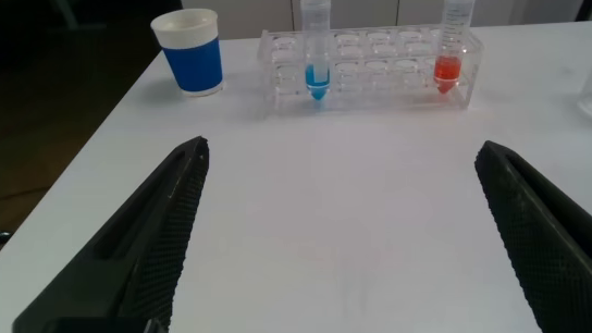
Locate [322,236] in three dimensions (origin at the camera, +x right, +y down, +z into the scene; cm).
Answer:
(2.1, 5.6, 27.9)

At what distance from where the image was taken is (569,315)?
73 millimetres

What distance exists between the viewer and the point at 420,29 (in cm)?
40.5

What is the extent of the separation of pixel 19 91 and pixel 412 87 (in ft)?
8.629

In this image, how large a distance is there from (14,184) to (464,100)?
1.859 meters

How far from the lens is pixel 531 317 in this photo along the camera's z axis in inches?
8.59

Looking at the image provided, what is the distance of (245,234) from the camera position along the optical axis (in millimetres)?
289

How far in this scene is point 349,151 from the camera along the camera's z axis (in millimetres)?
356

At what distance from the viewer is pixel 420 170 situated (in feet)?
1.076

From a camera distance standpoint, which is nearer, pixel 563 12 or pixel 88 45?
pixel 563 12

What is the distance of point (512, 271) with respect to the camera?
24.2cm

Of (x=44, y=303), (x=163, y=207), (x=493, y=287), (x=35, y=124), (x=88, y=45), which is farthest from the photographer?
(x=88, y=45)

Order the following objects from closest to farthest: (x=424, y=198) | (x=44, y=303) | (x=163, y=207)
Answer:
(x=44, y=303)
(x=163, y=207)
(x=424, y=198)

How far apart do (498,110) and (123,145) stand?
1.396 feet

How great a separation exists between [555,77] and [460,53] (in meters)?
0.171

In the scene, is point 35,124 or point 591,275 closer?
point 591,275

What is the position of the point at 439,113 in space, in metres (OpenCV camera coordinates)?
(0.164, -0.060, 0.395)

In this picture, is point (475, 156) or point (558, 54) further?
point (558, 54)

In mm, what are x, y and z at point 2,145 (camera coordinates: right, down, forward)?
(-1477, -107, 1815)

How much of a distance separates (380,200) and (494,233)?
3.61 inches

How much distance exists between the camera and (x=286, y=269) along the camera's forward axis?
26.0 cm

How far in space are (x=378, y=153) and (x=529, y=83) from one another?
0.798ft

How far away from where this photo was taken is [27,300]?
261 millimetres
